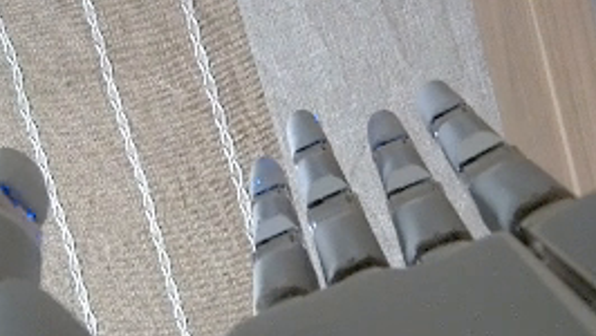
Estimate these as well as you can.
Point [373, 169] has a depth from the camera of 52.3 cm.
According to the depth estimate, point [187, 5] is 52.7 cm from the camera.
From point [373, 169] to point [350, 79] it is 8.9 cm.
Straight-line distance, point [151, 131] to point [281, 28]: 17.8 cm.
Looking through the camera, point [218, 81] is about 53.4 cm away.
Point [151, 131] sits 55.0 cm from the camera.
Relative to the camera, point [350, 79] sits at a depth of 51.5 cm.
